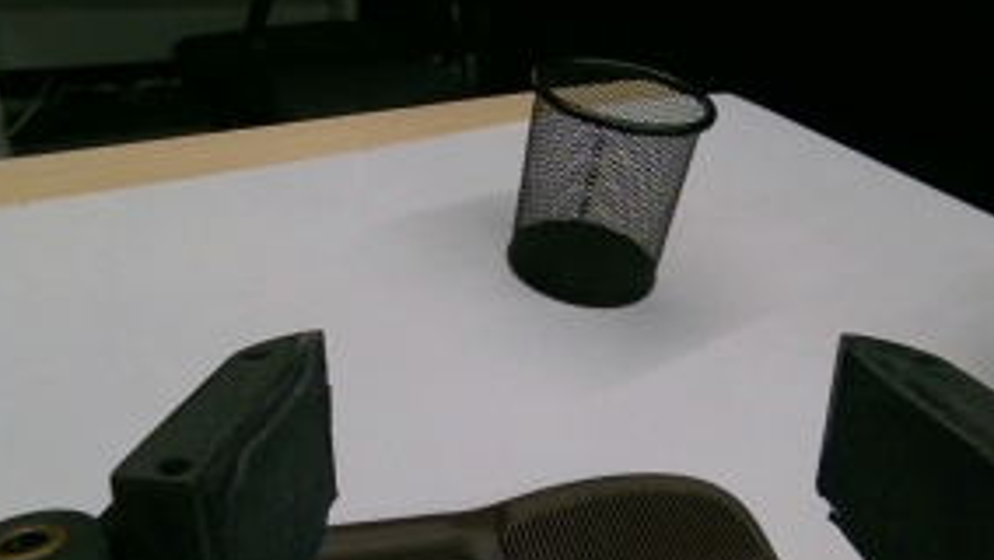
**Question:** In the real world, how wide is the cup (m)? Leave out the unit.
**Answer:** 0.075

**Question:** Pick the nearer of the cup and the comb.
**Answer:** comb

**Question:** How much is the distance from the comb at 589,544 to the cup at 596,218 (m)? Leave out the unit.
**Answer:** 0.167

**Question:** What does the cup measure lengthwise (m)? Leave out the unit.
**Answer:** 0.130

